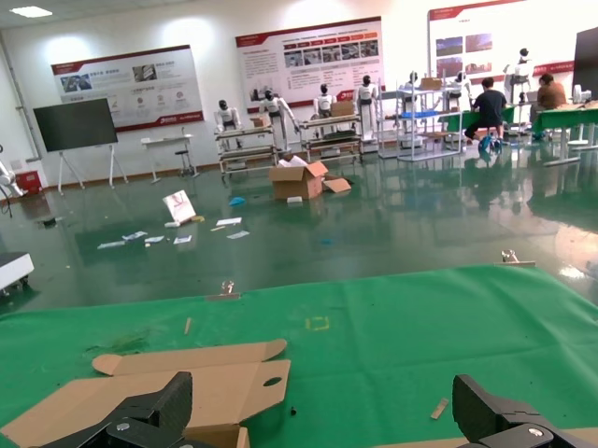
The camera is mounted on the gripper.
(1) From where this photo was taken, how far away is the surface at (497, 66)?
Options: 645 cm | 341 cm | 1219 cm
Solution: 645 cm
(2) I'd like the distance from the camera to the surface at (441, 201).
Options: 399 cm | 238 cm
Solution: 399 cm
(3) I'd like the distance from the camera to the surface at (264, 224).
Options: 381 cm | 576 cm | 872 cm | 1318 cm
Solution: 381 cm
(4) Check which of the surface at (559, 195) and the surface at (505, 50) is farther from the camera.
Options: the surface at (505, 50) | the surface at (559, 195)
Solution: the surface at (505, 50)
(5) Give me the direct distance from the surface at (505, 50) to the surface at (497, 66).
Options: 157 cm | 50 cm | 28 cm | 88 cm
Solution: 28 cm
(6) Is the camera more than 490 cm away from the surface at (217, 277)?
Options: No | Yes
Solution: No
